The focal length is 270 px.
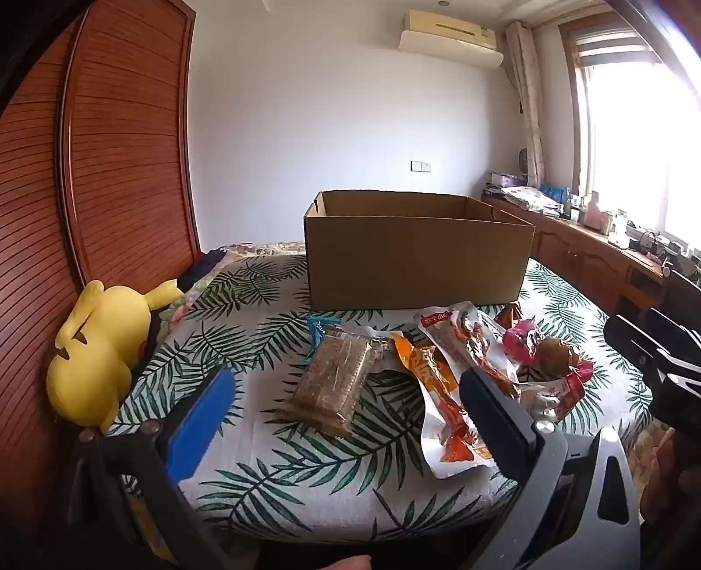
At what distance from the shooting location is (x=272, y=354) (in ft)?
0.87

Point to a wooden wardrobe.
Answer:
(109, 153)

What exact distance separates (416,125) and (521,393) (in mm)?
2167

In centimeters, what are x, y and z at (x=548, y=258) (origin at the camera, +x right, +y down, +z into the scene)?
(124.8, -20.7, 133.5)

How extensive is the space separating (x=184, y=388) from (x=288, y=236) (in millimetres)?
2049

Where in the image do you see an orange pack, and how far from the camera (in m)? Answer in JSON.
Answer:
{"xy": [438, 395], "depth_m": 0.196}

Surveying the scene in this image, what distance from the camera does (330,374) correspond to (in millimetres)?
206

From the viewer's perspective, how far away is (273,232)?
6.993 ft

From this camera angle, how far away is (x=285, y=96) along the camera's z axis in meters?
1.62

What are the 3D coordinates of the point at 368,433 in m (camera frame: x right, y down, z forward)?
(0.015, 0.108, 0.185)

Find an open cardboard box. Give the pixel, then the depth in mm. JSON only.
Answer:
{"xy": [415, 258], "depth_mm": 308}

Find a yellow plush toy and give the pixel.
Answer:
[101,343]

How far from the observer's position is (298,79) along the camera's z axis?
61.61 inches

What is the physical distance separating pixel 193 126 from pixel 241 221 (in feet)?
3.15

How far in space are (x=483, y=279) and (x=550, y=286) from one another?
0.21 metres

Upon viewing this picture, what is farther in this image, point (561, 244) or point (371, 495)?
point (561, 244)

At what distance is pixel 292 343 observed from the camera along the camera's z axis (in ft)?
0.93

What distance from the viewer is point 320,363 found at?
0.705 feet

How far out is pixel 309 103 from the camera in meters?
1.67

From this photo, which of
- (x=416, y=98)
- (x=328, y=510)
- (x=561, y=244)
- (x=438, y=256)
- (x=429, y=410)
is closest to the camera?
(x=328, y=510)

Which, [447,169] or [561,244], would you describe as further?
[447,169]
